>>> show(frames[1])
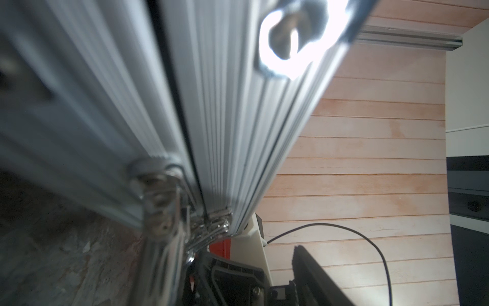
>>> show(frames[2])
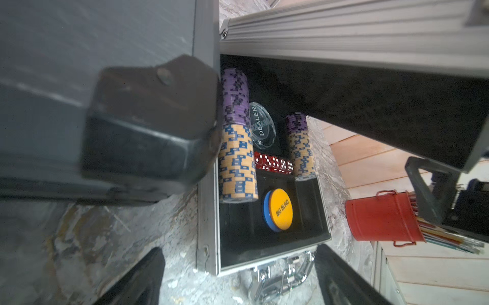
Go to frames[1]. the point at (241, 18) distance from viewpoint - 3.6 cm
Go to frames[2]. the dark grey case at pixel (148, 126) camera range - 5.2 cm
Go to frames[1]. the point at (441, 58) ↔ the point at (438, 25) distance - 14.5 cm
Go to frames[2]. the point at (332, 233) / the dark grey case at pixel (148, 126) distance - 37.2 cm
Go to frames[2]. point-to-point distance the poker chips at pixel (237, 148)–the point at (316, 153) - 30.3 cm
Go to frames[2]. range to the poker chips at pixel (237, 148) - 14.6 cm
